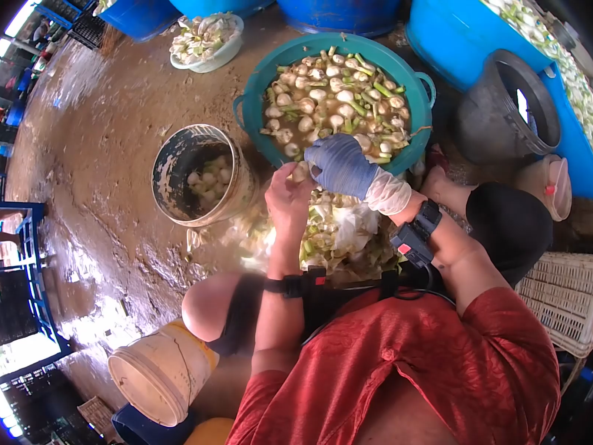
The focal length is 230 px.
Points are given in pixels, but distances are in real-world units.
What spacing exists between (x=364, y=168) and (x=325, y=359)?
256mm

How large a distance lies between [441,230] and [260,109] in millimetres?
565

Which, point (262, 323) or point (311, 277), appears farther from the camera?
point (311, 277)

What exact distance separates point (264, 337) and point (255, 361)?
0.139 feet

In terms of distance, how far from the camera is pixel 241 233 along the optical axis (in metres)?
0.700

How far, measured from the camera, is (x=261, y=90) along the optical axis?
0.597m

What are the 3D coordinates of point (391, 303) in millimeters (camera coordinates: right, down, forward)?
(128, 108, 271)

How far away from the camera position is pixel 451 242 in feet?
0.889

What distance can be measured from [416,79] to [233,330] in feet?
2.555

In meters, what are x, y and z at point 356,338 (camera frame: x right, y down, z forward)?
(0.074, 0.140, 0.243)

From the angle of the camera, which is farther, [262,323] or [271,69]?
[271,69]

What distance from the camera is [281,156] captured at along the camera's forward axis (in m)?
0.580

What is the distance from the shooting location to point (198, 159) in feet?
2.112

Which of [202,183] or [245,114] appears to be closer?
[245,114]

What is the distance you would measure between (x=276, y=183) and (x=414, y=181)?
1.749ft

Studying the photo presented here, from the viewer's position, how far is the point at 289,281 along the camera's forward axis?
33.4 cm

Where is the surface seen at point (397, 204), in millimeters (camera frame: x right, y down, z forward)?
(140, -25, 292)

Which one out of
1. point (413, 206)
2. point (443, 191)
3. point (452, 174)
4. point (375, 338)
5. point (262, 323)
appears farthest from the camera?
point (452, 174)

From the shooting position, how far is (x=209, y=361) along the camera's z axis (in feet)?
2.083

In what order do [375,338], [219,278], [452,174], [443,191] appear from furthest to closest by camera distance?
[452,174], [443,191], [219,278], [375,338]

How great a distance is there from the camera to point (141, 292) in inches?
29.53

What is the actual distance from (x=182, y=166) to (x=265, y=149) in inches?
10.62

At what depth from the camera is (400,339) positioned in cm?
21.3
